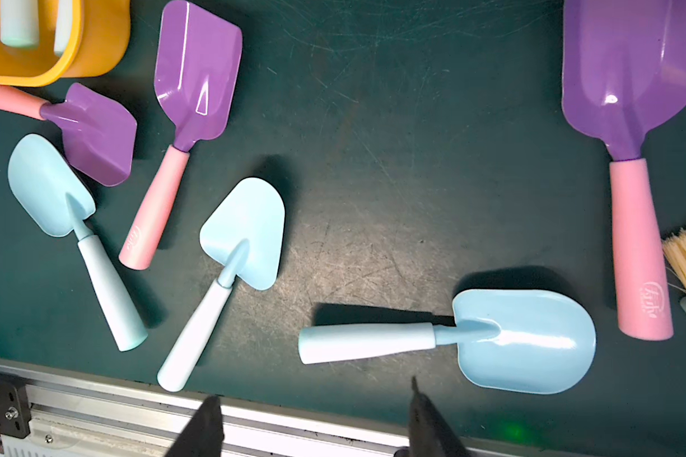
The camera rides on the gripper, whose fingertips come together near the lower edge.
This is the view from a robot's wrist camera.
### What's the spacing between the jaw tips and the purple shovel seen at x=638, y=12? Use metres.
0.264 m

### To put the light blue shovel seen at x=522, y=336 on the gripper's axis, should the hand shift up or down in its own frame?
down

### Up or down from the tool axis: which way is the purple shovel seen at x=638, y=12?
up

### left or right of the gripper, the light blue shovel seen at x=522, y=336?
right

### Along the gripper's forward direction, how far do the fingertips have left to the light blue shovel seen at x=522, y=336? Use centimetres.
13.8 cm

